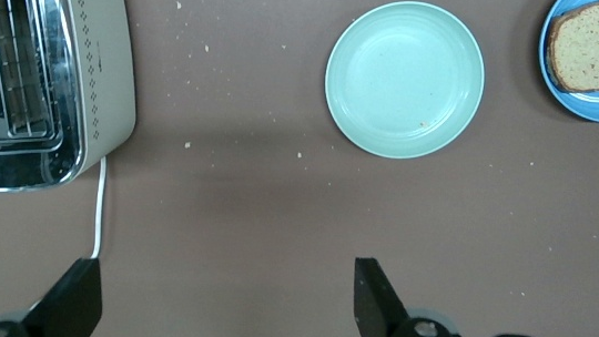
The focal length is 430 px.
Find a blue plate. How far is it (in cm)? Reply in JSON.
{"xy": [404, 82], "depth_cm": 54.9}
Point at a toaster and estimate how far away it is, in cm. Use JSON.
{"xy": [47, 0], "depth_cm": 37.6}
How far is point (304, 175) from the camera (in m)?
0.582
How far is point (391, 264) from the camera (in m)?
0.600
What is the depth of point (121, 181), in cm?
59.2
